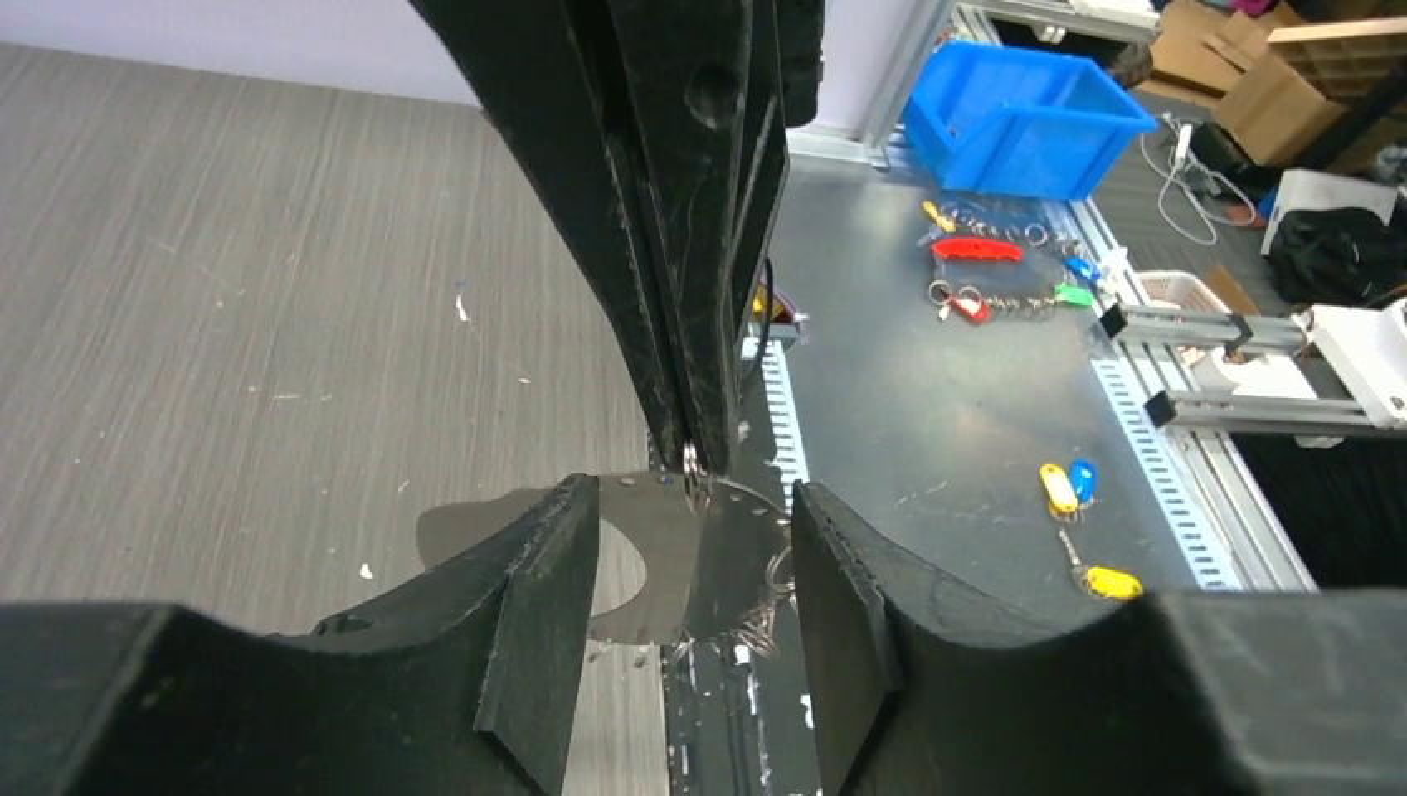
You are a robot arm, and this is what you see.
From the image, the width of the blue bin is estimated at 25 centimetres.
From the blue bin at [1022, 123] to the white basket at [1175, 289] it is 117 centimetres.
